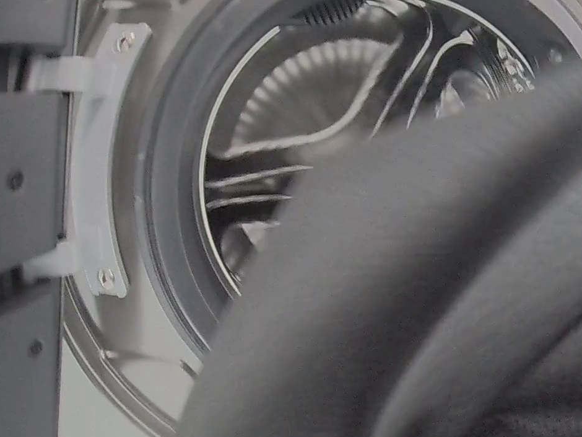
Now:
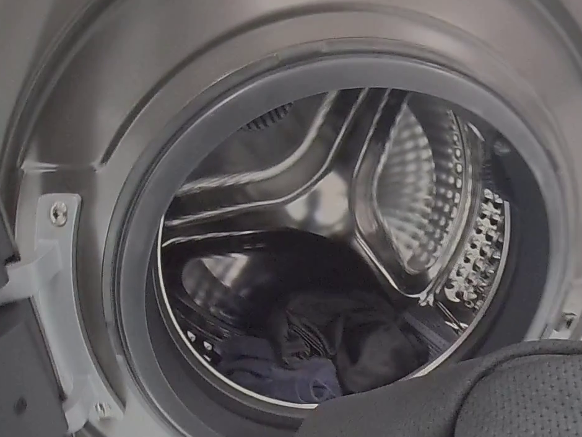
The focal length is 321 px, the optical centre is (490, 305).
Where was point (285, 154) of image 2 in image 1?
[338, 115]
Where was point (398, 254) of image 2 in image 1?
hidden
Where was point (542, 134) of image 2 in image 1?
out of view
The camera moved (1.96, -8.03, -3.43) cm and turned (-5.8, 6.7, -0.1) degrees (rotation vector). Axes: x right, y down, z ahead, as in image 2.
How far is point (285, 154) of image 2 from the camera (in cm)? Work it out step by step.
In image 1: (338, 115)
Lens distortion: too large to triangulate
Depth ≈ 32.4 cm
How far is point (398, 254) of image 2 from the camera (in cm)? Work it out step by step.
In image 1: hidden, so can't triangulate
Depth ≈ 50.2 cm
